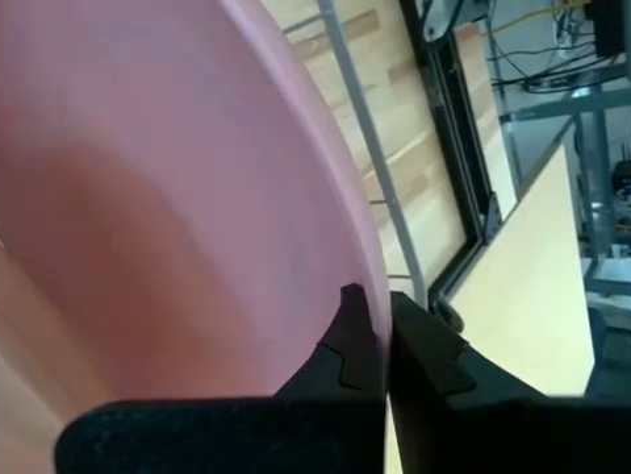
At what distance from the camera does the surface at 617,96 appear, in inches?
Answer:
Around 76.6 inches.
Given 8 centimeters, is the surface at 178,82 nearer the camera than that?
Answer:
No.
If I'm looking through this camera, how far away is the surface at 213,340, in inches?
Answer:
Its depth is about 6.5 inches.
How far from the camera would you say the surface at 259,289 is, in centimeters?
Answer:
It's about 14.3 centimeters away.
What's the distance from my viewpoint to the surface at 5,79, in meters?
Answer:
Roughly 0.147 meters.
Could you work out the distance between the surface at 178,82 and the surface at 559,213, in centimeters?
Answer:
approx 104.4 centimeters
